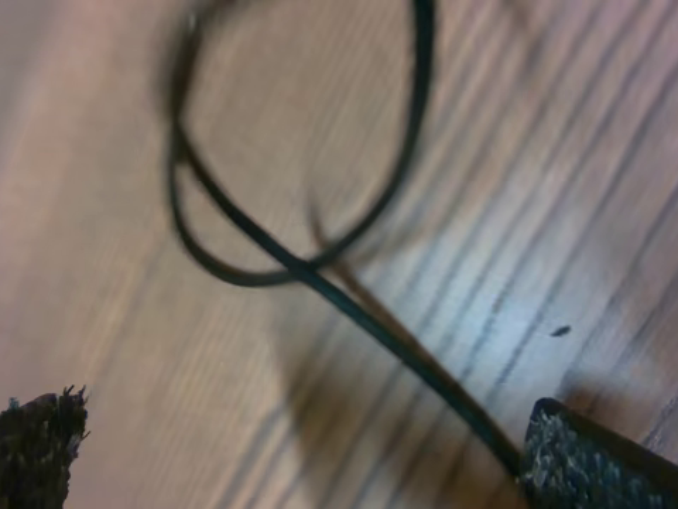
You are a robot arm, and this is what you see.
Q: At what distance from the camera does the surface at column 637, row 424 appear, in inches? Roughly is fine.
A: 4 inches
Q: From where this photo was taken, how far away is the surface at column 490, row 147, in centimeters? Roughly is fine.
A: 13 centimeters
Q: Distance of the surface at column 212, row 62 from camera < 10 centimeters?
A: no
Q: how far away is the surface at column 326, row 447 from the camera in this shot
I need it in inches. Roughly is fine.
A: 6 inches
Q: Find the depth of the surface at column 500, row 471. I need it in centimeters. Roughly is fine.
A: 12 centimeters
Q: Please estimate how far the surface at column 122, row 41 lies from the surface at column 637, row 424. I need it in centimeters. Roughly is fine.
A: 25 centimeters
